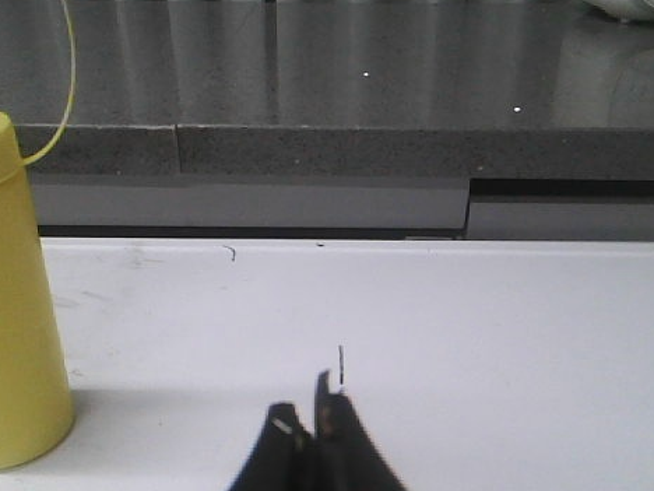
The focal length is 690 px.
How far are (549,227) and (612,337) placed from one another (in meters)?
0.143

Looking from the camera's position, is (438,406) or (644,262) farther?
(644,262)

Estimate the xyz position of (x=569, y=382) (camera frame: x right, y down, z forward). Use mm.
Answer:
(140, 79, 405)

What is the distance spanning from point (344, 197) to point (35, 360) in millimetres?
294

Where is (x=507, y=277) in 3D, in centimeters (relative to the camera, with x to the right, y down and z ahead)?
(13.3, 2.4, 51.3)

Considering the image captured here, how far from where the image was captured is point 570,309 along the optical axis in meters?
0.475

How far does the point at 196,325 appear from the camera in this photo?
45.0 cm

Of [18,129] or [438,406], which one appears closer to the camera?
[438,406]

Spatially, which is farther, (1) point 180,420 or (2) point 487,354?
(2) point 487,354

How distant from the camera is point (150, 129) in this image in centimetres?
50.9

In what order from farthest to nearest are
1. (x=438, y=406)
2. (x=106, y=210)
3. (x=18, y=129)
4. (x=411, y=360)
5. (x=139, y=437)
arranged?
(x=106, y=210)
(x=18, y=129)
(x=411, y=360)
(x=438, y=406)
(x=139, y=437)

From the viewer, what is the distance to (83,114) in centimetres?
53.3

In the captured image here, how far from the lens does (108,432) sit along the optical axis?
35.7 cm

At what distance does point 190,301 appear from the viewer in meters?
0.477

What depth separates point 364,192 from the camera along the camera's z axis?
55.0cm

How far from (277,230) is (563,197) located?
231 mm

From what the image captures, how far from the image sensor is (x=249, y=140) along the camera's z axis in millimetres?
516

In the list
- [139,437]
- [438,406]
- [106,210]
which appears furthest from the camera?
[106,210]

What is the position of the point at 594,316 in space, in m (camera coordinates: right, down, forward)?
(0.178, 0.048, 0.469)

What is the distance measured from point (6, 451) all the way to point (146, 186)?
264mm

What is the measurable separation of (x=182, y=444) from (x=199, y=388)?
0.045 meters

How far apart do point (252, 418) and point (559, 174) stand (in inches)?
12.02

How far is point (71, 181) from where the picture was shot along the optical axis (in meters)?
0.539
